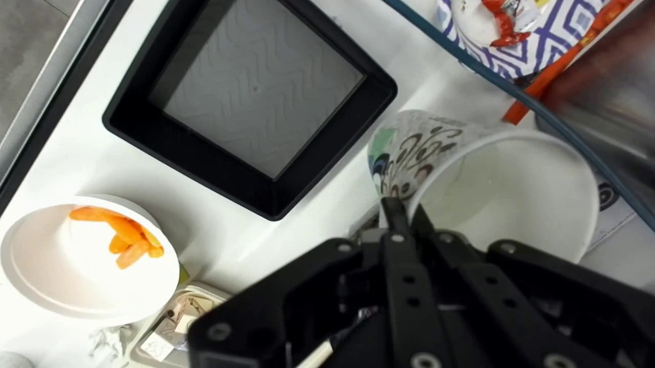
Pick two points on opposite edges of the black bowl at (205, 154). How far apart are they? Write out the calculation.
Real size ≈ 17.1 cm
Opposite edges: (151, 32), (349, 148)
Size in the image = sqrt((349 - 151)^2 + (148 - 32)^2) = 229 px
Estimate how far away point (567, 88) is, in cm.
37.8
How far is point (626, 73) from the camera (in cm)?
34.2
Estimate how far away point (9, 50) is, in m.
1.067
